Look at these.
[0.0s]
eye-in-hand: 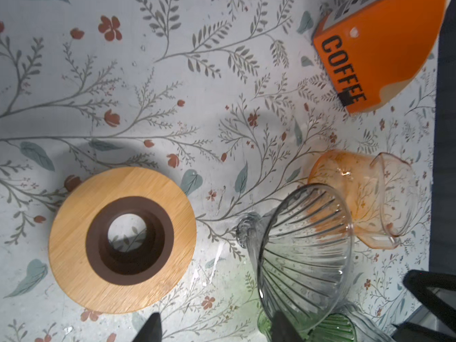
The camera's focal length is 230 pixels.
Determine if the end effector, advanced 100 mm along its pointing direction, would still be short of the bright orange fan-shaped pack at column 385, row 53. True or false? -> true
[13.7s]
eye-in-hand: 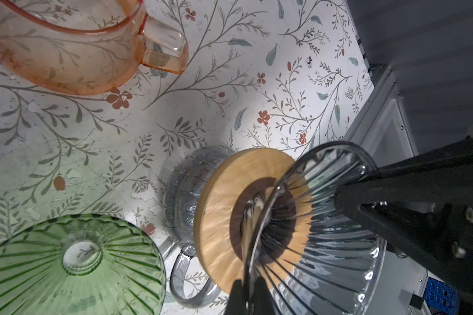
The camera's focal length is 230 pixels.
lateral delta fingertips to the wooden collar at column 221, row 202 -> 15 mm to the left, more or less.
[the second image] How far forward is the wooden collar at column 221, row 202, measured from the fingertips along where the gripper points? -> 56 mm along the approach axis.
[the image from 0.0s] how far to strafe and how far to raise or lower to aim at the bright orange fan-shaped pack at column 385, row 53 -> That's 181 mm to the right and 103 mm up.
